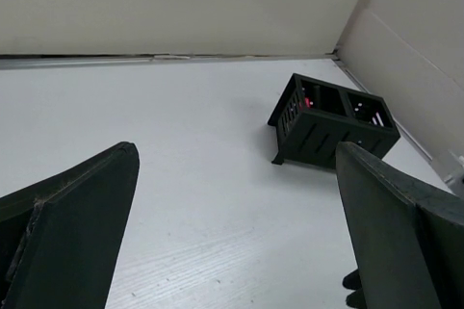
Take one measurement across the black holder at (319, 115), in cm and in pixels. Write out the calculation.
Physical size ≈ 22.8 cm
Edges: (270, 117), (397, 129)
Size in the image = √((397 − 270)² + (129 − 117)²) = 128 px
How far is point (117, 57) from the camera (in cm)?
74.6
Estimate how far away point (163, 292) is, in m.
0.450
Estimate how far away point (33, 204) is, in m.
0.085
